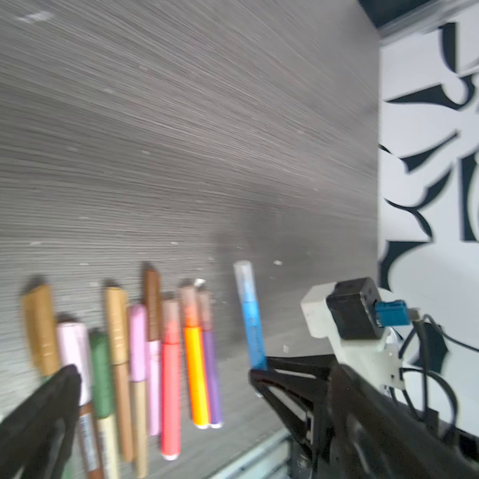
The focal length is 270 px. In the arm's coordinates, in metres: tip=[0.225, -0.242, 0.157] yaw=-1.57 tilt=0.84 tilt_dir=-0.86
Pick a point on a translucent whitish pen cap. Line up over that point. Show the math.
Translucent whitish pen cap: at (71, 331)
Spot straight below the gripper: (75, 307)
Error right in the image ≈ -0.005 m
Error up in the image ≈ -0.014 m
Image right, in the arm's axes = (cos(yaw), sin(yaw)) = (cos(-1.57), sin(-1.57)) = (0.001, -1.000)
Image up, in the arm's axes = (-sin(yaw), cos(yaw)) = (1.000, 0.001)
Move = error right · image right + error up · image up = -0.005 · (0.001, -1.000) + (-0.014) · (1.000, 0.001) = (-0.014, 0.005) m
New position = tip + move = (0.225, -0.242) + (-0.014, 0.005) = (0.211, -0.237) m
Distance to move = √((-0.014)² + 0.005²) = 0.015 m
Already lined up (within 0.02 m)? 0.015 < 0.02, so yes
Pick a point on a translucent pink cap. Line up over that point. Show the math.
Translucent pink cap: at (138, 315)
Spot straight below the gripper: (75, 307)
Error right in the image ≈ 0.046 m
Error up in the image ≈ -0.011 m
Image right, in the arm's axes = (cos(yaw), sin(yaw)) = (cos(-1.57), sin(-1.57)) = (0.001, -1.000)
Image up, in the arm's axes = (-sin(yaw), cos(yaw)) = (1.000, 0.001)
Move = error right · image right + error up · image up = 0.046 · (0.001, -1.000) + (-0.011) · (1.000, 0.001) = (-0.011, -0.046) m
New position = tip + move = (0.225, -0.242) + (-0.011, -0.046) = (0.214, -0.288) m
Distance to move = √((-0.011)² + (-0.046)²) = 0.047 m
Already lined up (within 0.02 m)? 0.047 ≥ 0.02, so no
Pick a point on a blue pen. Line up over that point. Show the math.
Blue pen: at (244, 273)
Spot straight below the gripper: (75, 307)
Error right in the image ≈ 0.150 m
Error up in the image ≈ 0.015 m
Image right, in the arm's axes = (cos(yaw), sin(yaw)) = (cos(-1.57), sin(-1.57)) = (0.001, -1.000)
Image up, in the arm's axes = (-sin(yaw), cos(yaw)) = (1.000, 0.001)
Move = error right · image right + error up · image up = 0.150 · (0.001, -1.000) + 0.015 · (1.000, 0.001) = (0.015, -0.150) m
New position = tip + move = (0.225, -0.242) + (0.015, -0.150) = (0.240, -0.392) m
Distance to move = √(0.015² + (-0.150)²) = 0.151 m
Already lined up (within 0.02 m)? 0.151 ≥ 0.02, so no
